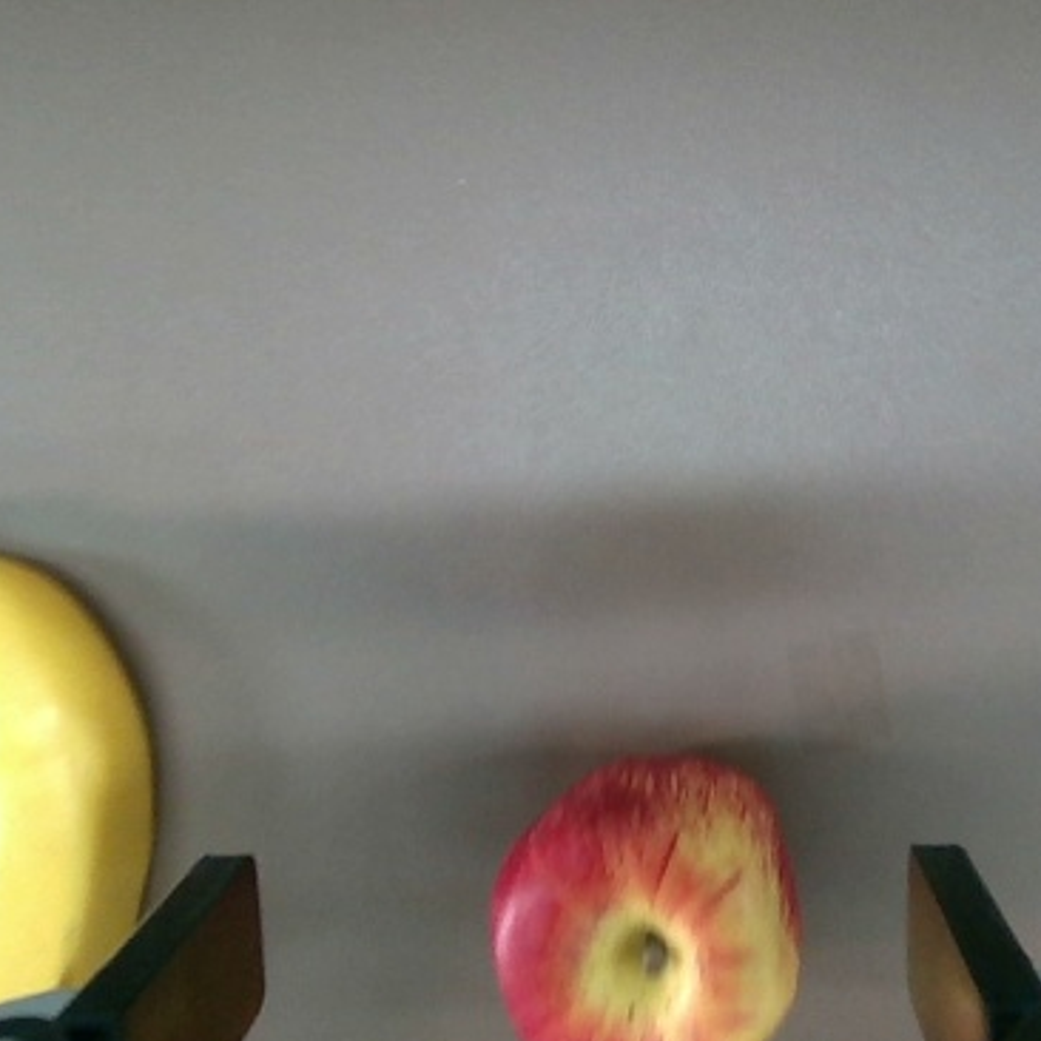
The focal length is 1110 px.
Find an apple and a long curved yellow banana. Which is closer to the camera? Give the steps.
Apple: at (647, 928), depth ≈ 23.7 cm
Long curved yellow banana: at (29, 686), depth ≈ 26.8 cm
Comparison: 23.7 < 26.8
Closer to the camera: apple
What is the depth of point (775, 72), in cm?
28.2
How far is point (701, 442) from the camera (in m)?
0.286
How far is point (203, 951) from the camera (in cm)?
13.1
